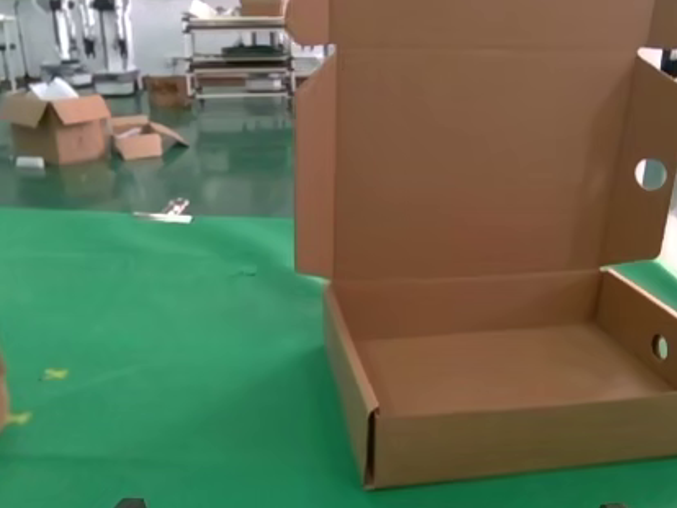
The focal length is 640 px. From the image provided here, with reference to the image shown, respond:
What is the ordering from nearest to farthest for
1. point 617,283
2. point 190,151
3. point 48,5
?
point 617,283, point 190,151, point 48,5

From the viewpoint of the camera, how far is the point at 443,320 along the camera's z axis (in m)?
0.508

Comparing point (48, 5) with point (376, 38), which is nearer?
point (376, 38)

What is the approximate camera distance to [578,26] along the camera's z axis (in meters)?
0.435

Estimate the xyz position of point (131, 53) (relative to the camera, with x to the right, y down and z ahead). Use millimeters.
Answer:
(-1867, -1818, 5810)

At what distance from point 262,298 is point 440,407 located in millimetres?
219

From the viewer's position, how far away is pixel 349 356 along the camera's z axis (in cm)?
38.0

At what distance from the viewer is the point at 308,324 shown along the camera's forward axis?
0.535 metres

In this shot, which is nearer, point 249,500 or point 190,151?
point 249,500

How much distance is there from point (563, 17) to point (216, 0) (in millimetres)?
6188

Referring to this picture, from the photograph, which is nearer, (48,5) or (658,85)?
(658,85)

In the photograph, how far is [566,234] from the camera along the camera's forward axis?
1.630 feet

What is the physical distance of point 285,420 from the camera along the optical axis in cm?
41.2

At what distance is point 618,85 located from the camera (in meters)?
0.458

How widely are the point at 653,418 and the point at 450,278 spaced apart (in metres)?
0.181

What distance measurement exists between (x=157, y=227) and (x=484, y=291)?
0.409 m

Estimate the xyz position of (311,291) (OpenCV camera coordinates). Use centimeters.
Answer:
(-2.4, 3.5, 59.1)

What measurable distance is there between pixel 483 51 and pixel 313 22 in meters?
0.117

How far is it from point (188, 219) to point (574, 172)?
46.0cm

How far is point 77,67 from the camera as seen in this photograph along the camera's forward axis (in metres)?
5.754

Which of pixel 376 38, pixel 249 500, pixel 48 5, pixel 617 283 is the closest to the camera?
pixel 249 500

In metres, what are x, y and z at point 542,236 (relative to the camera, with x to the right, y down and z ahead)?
(0.158, -0.014, 0.494)

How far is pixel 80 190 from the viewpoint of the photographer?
3330 mm
